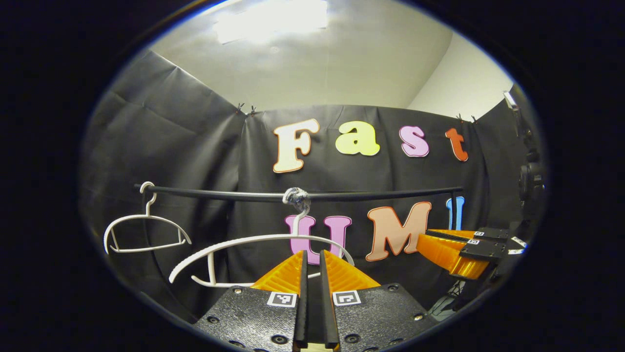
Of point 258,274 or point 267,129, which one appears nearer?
point 258,274

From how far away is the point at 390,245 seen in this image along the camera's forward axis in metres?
0.573

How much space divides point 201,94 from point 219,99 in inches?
6.51

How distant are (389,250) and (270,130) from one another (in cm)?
103.6

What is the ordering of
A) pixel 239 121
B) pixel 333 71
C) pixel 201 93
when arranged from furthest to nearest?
pixel 333 71 > pixel 239 121 > pixel 201 93

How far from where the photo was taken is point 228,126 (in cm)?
83.5

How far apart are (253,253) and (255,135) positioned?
824mm

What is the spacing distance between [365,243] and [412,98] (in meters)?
2.779

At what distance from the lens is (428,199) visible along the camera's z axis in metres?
0.622

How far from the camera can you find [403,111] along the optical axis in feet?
2.984

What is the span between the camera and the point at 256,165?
2.889 ft

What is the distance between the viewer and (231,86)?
186.7 centimetres

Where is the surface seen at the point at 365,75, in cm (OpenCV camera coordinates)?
(79.9, -173.2, 175.8)

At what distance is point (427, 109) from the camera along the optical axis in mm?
1611

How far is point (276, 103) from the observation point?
7.609 ft

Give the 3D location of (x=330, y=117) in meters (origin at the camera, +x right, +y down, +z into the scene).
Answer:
(0.120, -0.444, 0.950)

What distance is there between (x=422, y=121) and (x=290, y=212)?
44.07 inches

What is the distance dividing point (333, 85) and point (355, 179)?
2112mm

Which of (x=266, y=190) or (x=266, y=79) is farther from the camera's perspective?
(x=266, y=79)

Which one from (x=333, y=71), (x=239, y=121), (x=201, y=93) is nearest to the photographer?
(x=201, y=93)

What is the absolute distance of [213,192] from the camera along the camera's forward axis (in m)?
0.236

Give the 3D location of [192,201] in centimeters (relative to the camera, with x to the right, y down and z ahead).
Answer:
(-52.0, 12.0, 52.8)

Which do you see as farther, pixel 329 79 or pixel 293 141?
pixel 329 79
